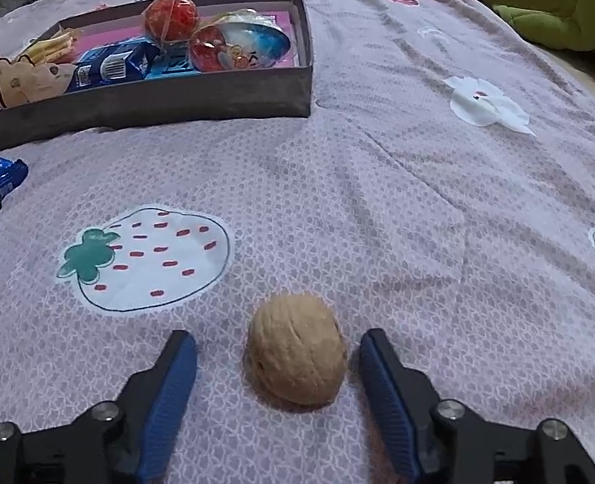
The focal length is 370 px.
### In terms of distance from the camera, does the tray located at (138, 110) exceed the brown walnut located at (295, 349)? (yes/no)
Yes

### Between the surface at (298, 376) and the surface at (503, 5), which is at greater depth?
The surface at (503, 5)

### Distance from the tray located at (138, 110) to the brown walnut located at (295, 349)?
200mm

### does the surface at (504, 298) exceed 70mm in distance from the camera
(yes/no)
Yes

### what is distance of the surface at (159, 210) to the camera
165mm

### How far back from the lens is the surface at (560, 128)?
225mm

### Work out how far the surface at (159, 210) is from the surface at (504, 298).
155mm

